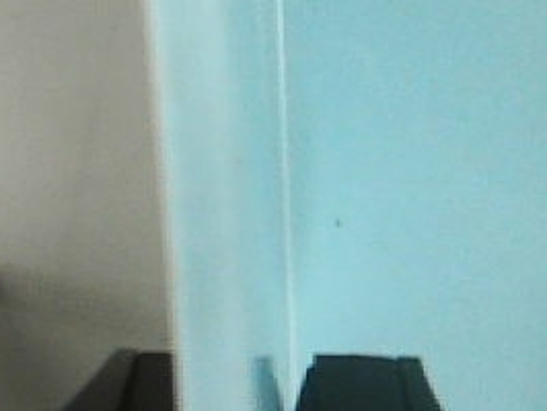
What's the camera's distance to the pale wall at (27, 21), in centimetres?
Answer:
103.6 centimetres
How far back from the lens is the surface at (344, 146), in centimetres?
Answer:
24.5 centimetres
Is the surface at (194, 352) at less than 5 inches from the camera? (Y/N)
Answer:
Y
